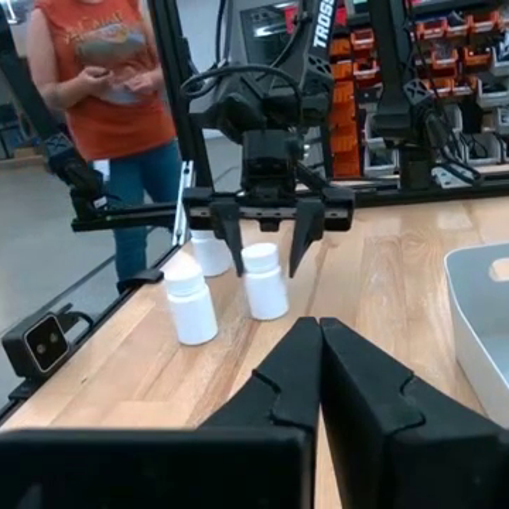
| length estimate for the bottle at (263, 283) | 7.7cm |
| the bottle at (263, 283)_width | 3.8cm |
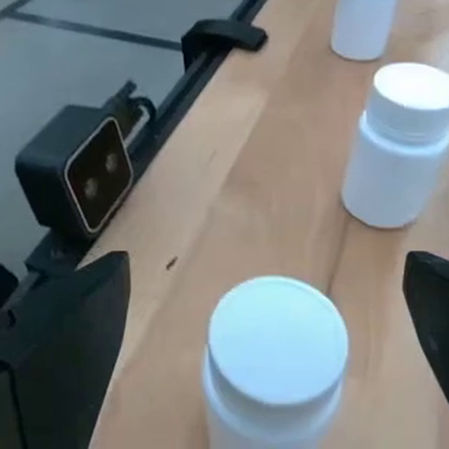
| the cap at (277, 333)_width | 3.4cm |
